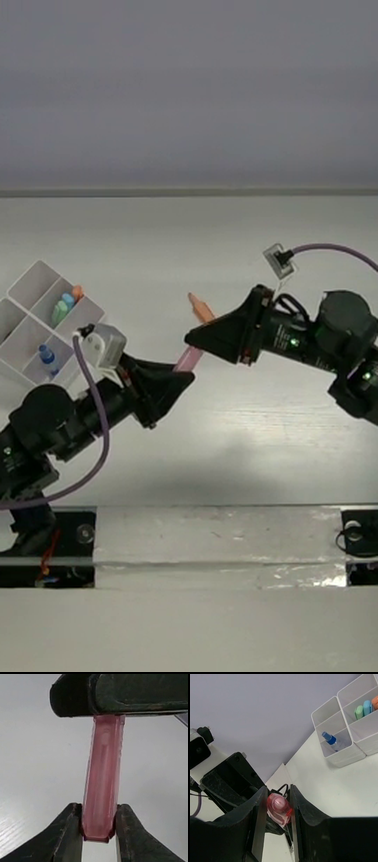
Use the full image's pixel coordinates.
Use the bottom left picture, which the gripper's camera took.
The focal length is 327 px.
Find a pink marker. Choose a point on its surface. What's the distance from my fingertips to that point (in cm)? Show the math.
Where the fingertips would meet: at (99, 810), depth: about 14.9 cm
Pink marker: at (103, 770), depth: about 13.1 cm
Ahead = object depth - fingertip depth = 13.1 - 14.9 = -1.8 cm
Right of the fingertips: about 0.2 cm
Down from the fingertips: about -1.8 cm
Straight-line distance = sqrt(ahead^2 + right^2 + down^2) = sqrt((-1.8)^2 + 0.2^2 + (-1.8)^2) = 2.6 cm
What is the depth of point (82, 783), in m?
0.50
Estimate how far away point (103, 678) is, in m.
0.12
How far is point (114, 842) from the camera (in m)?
0.10
